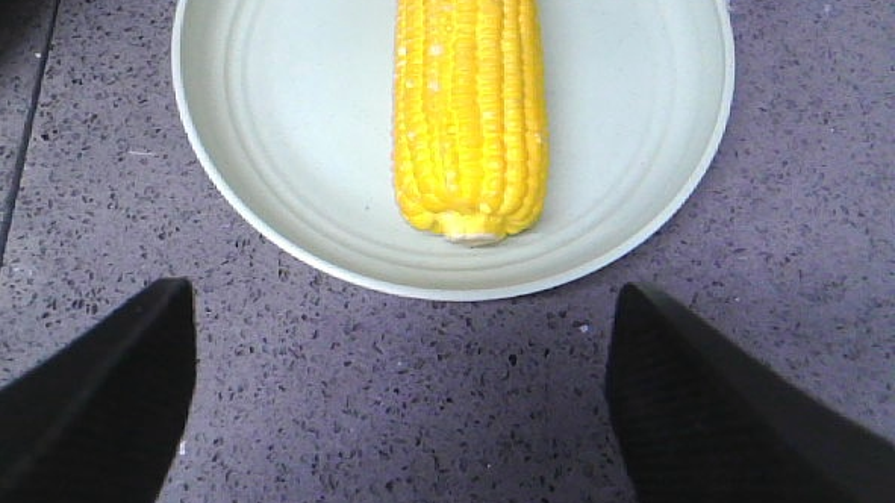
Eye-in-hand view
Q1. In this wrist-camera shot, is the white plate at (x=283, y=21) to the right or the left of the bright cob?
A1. left

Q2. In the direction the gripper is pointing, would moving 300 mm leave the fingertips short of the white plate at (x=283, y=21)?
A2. no

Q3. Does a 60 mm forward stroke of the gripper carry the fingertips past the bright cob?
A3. no

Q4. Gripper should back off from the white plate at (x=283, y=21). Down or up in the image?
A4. down

